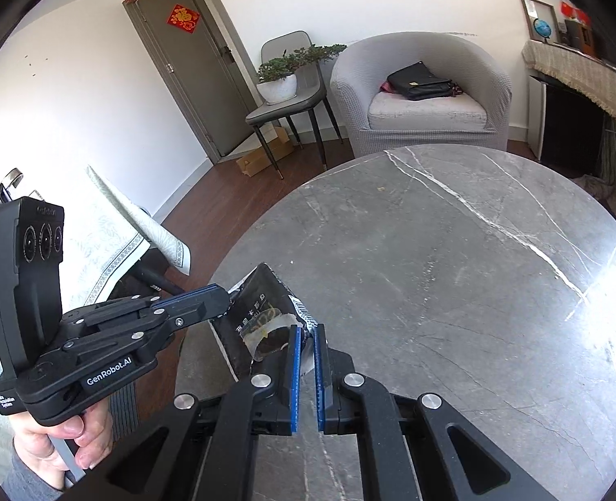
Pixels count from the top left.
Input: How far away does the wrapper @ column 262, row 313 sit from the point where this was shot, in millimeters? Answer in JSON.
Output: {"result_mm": 143}
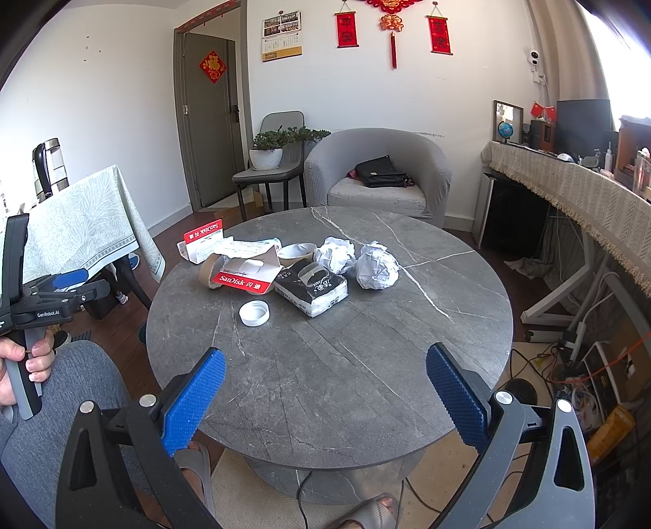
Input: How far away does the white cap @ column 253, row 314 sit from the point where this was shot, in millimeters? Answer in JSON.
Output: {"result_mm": 253}
